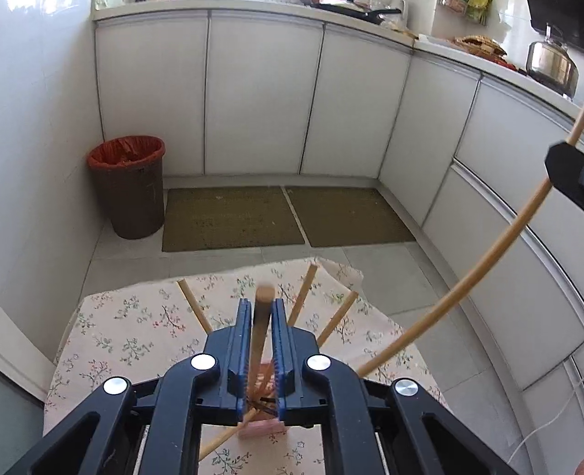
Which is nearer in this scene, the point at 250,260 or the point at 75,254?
the point at 75,254

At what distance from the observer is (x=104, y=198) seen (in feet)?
2.493

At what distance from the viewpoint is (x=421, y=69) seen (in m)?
0.898

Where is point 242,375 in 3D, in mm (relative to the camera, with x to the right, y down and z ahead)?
(-14, 41, 75)

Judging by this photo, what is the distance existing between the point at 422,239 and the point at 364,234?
254 millimetres

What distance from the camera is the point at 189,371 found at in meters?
0.073

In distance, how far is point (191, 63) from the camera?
780mm

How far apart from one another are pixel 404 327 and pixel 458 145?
62.9cm

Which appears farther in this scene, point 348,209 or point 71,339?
point 348,209

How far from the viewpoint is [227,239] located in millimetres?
953

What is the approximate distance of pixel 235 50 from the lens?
79.2 centimetres

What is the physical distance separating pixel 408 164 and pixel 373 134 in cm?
20.5

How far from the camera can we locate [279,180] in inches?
48.61

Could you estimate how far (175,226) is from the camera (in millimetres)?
956

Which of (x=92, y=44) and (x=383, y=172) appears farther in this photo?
(x=383, y=172)

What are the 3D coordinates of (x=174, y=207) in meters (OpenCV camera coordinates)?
(-0.456, -0.119, 1.036)

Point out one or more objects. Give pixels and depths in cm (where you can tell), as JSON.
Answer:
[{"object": "upright chopstick", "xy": [264, 295]}, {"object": "basket", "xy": [259, 428]}, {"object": "floral tablecloth", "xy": [117, 343], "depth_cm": 35.4}, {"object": "red liner", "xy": [128, 152], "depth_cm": 84.2}]

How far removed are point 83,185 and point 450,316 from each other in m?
1.299
